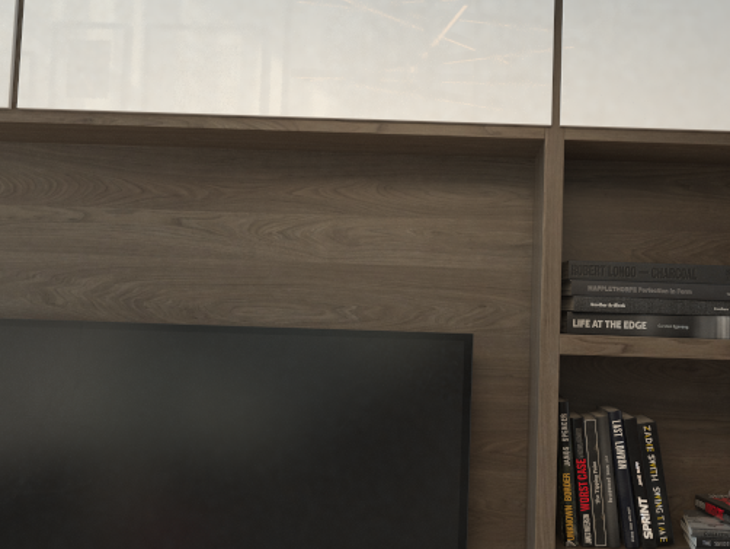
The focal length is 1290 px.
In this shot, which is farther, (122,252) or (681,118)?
(122,252)

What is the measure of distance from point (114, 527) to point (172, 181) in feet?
2.30

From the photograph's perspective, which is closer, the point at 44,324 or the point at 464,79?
the point at 464,79

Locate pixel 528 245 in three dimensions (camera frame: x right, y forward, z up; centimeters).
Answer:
(34, 267, 6)

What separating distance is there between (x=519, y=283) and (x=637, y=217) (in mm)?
281

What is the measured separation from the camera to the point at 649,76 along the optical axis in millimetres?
2328

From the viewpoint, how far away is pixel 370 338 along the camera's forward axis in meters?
2.55

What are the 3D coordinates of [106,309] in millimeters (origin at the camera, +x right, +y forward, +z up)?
(-530, 2721, -69)

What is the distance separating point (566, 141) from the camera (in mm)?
2386

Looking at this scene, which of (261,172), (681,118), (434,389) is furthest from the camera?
(261,172)

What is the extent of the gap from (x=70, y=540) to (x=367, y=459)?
591 millimetres

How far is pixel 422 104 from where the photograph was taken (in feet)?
7.73

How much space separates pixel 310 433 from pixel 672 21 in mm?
1048

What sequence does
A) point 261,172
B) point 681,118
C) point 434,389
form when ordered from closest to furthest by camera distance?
1. point 681,118
2. point 434,389
3. point 261,172

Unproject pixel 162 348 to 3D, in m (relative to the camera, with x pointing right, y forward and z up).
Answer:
(-0.39, 2.58, -0.14)

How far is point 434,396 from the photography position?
2.54 m

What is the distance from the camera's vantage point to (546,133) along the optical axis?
236cm

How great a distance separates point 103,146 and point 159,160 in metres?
0.12

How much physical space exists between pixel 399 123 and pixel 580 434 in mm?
676

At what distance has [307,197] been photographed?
2.70m

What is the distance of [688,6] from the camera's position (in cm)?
233

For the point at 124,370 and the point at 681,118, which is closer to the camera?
the point at 681,118

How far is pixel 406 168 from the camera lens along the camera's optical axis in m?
2.69
